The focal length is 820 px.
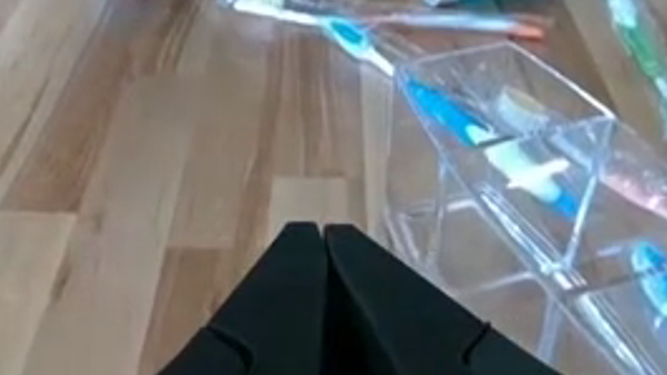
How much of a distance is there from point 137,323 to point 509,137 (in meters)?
0.20

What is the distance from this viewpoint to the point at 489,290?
1.126 feet

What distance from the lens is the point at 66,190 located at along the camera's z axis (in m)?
0.38

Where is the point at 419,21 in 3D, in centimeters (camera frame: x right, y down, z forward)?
(5.1, -10.2, 50.0)

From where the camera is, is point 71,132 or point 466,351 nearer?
point 466,351

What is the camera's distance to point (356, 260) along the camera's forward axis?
93mm

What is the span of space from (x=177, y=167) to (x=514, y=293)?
0.549 feet

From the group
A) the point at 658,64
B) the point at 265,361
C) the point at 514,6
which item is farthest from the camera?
the point at 514,6

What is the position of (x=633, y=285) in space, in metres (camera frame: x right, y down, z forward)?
(0.119, 0.039, 0.346)

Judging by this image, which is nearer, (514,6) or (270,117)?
(270,117)

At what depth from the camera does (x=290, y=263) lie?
0.09 meters

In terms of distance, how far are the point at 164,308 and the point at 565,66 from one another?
27.2 centimetres

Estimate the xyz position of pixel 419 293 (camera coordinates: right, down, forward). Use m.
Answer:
(0.008, 0.011, 0.085)

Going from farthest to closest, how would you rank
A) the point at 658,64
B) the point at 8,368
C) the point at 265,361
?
the point at 658,64 > the point at 8,368 > the point at 265,361

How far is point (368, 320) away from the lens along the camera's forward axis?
7.9 cm

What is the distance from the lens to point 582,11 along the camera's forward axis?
52.2 cm

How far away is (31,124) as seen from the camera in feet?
1.38

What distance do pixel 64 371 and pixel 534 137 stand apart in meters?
0.24

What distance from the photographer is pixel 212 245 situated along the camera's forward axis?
0.36 m

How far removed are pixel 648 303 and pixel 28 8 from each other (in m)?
0.40

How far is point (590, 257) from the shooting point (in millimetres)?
359

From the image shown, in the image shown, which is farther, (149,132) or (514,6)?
(514,6)
